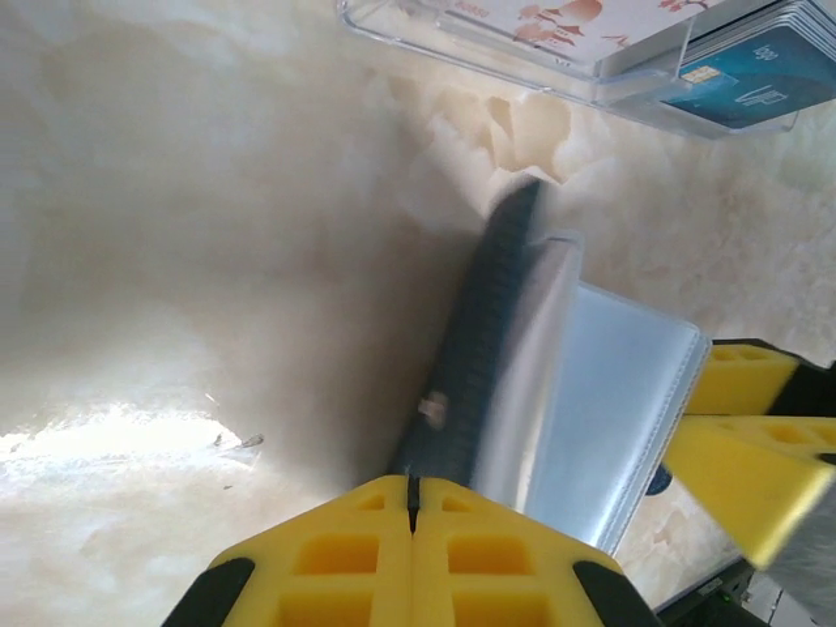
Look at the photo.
- How much further along its pointing direction must the tool tip go to reach the level of the white card located at [584, 32]?
Options: 5 cm | 18 cm | 10 cm
- 10 cm
- Across and up/down, how far is the white card located at [584, 32] from where the TCP is pointing?
Options: 5 cm to the right, then 8 cm down | 5 cm to the left, then 8 cm down | 5 cm to the left, then 8 cm up | 5 cm to the right, then 8 cm up
- 5 cm to the right, then 8 cm up
